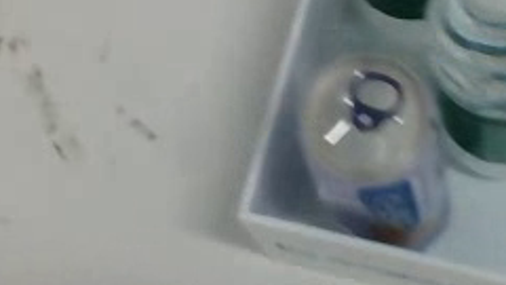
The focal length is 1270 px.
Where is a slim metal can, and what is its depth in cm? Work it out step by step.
Position in the image: (367, 117)
Opposite edges: (308, 164), (439, 142)
Size in the image = √((439 − 308)² + (164 − 142)²) = 133 px
True size ≈ 4.9 cm
Distance = focal length × true size / size in the image = 1270 × 4.9 / 133 = 46.8 cm
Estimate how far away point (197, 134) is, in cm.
60.4
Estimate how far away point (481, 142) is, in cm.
53.2
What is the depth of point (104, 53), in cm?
61.9
